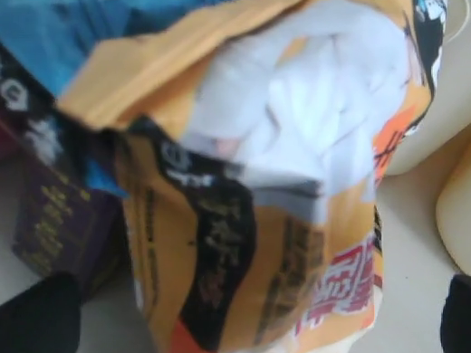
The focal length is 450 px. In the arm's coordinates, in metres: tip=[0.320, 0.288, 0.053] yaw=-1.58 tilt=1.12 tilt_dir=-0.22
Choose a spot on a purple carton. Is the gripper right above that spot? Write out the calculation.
Purple carton: at (69, 225)
Spot straight below the gripper: (268, 303)
Error right in the image ≈ -0.055 m
Error up in the image ≈ 0.021 m
Image right, in the arm's axes = (cos(yaw), sin(yaw)) = (cos(-1.58), sin(-1.58)) = (-0.009, -1.000)
Image up, in the arm's axes = (-sin(yaw), cos(yaw)) = (1.000, -0.009)
Move = error right × image right + error up × image up = -0.055 × (-0.009, -1.000) + 0.021 × (1.000, -0.009) = (0.021, 0.055) m
Goal = tip + move = (0.320, 0.288) + (0.021, 0.055) = (0.341, 0.343) m
Distance to move = √(0.021² + 0.055²) = 0.059 m
Lined up (within 0.02 m)? 0.059 ≥ 0.02, so no
